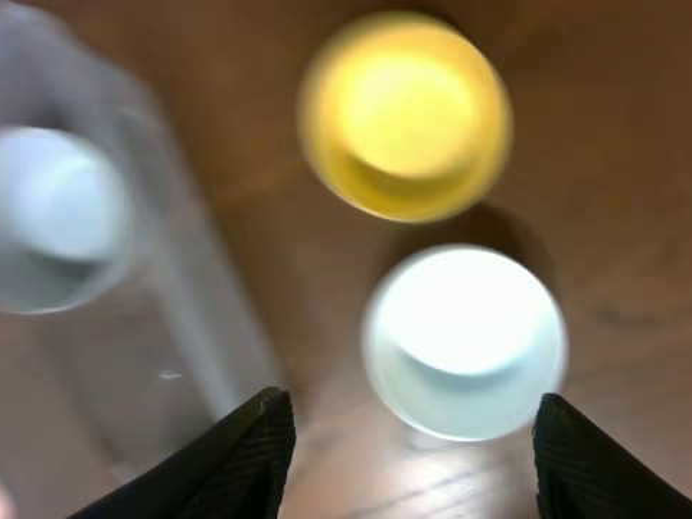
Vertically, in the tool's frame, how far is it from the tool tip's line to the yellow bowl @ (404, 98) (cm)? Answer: 3.7 centimetres up
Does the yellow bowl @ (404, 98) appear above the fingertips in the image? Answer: yes
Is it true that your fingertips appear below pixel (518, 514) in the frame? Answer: no
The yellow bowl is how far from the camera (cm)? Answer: 32.5 centimetres
